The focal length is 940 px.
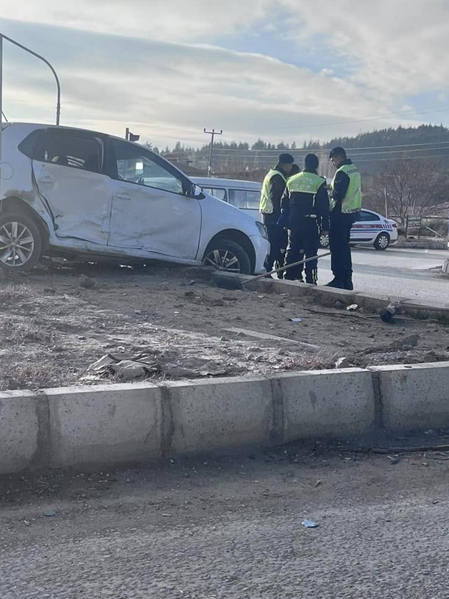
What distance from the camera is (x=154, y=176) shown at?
11445 millimetres

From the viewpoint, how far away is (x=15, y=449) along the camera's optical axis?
14.8 ft

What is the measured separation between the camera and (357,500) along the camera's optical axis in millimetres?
4342

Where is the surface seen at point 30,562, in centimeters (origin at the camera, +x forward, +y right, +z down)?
(340, -71, 96)

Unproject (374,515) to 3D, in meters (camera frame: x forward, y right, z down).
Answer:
(4.13, 0.65, 0.93)

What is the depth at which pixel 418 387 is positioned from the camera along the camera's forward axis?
5.72 m

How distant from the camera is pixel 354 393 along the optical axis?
5.50 meters

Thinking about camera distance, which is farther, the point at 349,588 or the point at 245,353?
the point at 245,353

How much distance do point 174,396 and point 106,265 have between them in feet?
24.0

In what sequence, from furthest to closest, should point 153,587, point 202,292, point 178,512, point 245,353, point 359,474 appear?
1. point 202,292
2. point 245,353
3. point 359,474
4. point 178,512
5. point 153,587

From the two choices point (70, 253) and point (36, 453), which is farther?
point (70, 253)

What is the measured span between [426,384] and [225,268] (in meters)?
6.39

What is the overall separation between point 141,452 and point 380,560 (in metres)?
1.61

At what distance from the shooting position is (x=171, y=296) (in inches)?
385

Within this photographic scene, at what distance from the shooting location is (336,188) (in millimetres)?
11811

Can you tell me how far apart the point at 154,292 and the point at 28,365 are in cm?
434

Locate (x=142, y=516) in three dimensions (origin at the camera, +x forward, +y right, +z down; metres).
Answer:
(3.99, -0.35, 0.92)

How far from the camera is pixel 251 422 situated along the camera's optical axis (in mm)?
5134

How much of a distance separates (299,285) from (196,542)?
6763 millimetres

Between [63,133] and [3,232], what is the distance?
1.39 m

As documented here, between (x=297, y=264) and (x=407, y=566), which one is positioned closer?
(x=407, y=566)

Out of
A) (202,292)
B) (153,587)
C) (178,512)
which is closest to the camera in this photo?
(153,587)

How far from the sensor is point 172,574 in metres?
3.36
